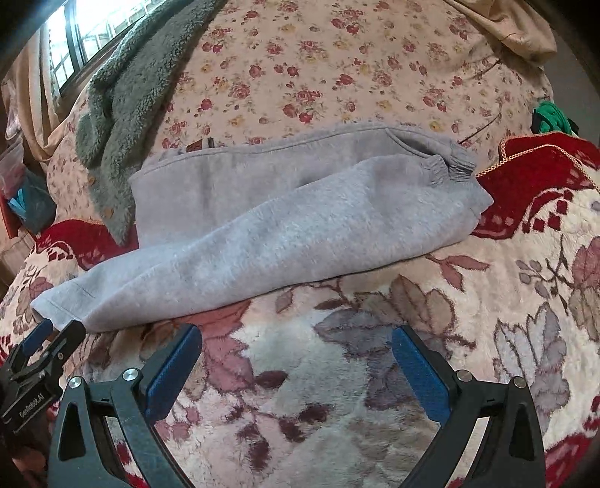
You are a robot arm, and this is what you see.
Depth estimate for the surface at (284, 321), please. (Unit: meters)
0.215 meters
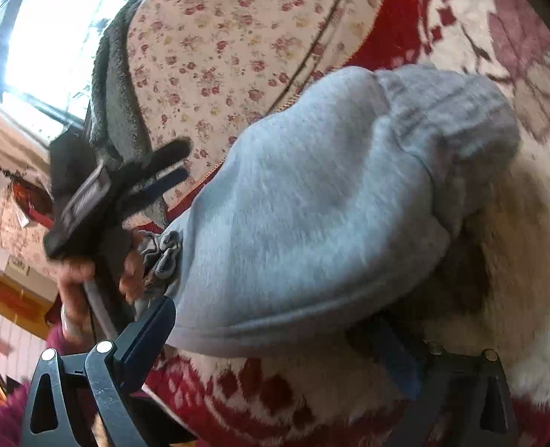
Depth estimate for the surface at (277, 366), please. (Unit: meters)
0.132 meters
